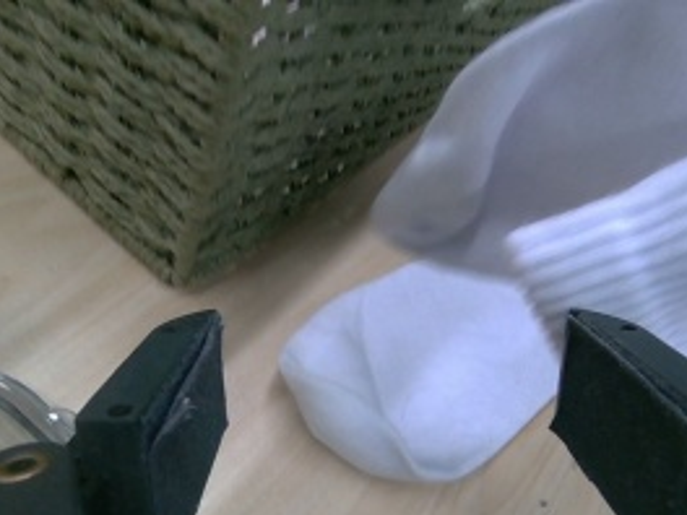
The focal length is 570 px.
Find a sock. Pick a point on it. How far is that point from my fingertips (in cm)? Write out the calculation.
Where the fingertips would meet: at (387, 349), depth ≈ 11.4 cm
Sock: at (420, 362), depth ≈ 22.1 cm
Forward = object depth - fingertip depth = 22.1 - 11.4 = 10.7 cm
Right of the fingertips ≈ 2.2 cm
Down from the fingertips ≈ 1.2 cm
Straight-line distance = sqrt(forward^2 + right^2 + down^2) = sqrt(10.7^2 + 2.2^2 + 1.2^2) = 11.0 cm
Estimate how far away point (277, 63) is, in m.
0.150
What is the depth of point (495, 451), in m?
0.212
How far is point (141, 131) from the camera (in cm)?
16.2
